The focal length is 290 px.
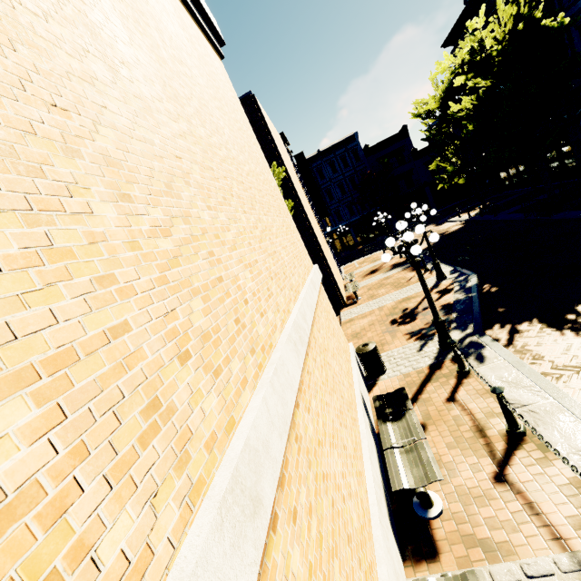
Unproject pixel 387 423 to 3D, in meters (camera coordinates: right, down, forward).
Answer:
(1.82, 2.51, 5.48)

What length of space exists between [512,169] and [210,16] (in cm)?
2934

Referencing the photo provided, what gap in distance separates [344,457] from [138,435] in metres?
3.20

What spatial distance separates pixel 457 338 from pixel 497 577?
5.76m

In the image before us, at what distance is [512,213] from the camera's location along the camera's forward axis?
1898 centimetres

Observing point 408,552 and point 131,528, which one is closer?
point 131,528

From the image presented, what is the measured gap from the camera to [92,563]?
0.84m

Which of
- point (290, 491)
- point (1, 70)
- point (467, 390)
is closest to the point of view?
point (1, 70)

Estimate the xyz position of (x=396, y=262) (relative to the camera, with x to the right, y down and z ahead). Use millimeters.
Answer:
(7480, -1958, 20547)

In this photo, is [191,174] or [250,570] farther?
[191,174]

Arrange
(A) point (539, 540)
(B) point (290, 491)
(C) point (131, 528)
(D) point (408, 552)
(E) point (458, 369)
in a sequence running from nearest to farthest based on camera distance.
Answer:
(C) point (131, 528)
(B) point (290, 491)
(A) point (539, 540)
(D) point (408, 552)
(E) point (458, 369)

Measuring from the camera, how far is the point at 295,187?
1506 centimetres

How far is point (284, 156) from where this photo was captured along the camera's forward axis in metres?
16.7

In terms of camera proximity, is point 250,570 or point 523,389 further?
point 523,389

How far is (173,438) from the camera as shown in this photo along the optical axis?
4.25 ft

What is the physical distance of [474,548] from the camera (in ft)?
12.0

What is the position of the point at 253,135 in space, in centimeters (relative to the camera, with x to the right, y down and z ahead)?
(-96, -406, 762)

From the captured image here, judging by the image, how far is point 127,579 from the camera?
91 centimetres

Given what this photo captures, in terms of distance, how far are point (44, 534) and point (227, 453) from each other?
34.9 inches

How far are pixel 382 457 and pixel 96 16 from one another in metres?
7.01

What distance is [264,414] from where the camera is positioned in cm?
194

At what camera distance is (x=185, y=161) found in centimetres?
268

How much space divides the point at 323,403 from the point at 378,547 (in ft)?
5.38
